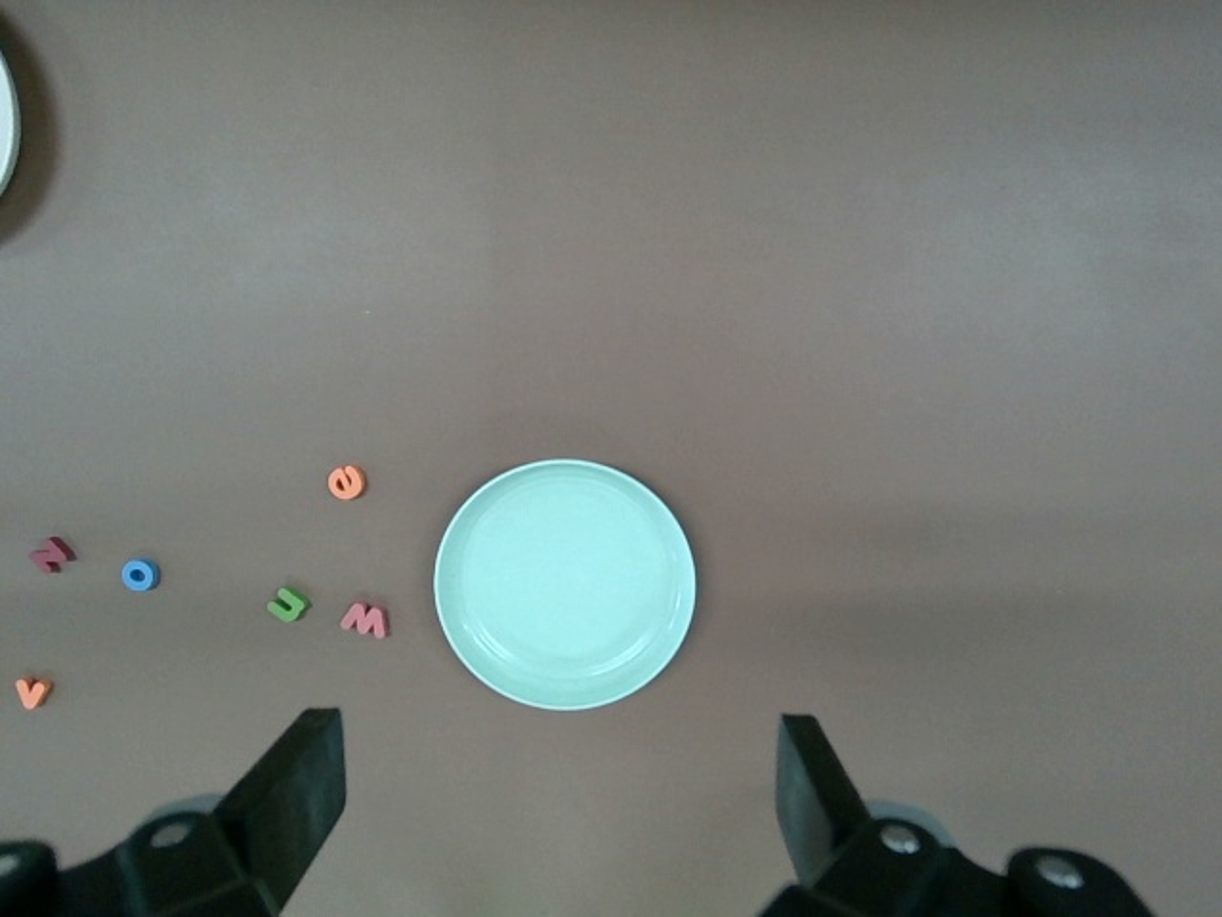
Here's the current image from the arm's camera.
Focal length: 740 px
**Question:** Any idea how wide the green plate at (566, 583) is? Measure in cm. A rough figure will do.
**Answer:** Approximately 20 cm.

